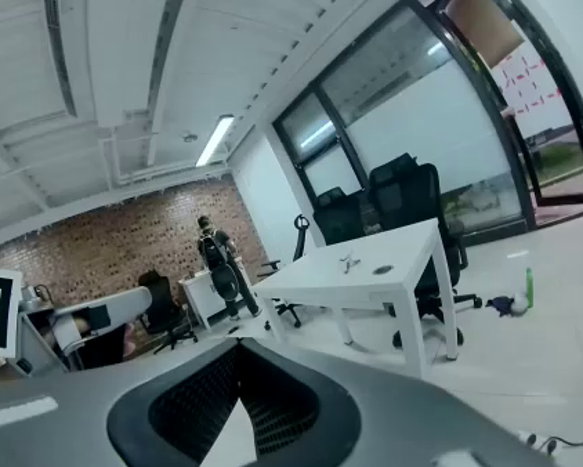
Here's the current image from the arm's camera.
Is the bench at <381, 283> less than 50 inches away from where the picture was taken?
Yes
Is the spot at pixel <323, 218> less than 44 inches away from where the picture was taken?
No
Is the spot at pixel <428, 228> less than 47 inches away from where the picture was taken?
Yes
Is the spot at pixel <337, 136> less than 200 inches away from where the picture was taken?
Yes
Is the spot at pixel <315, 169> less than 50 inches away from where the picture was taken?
No
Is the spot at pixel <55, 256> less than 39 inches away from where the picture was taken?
No
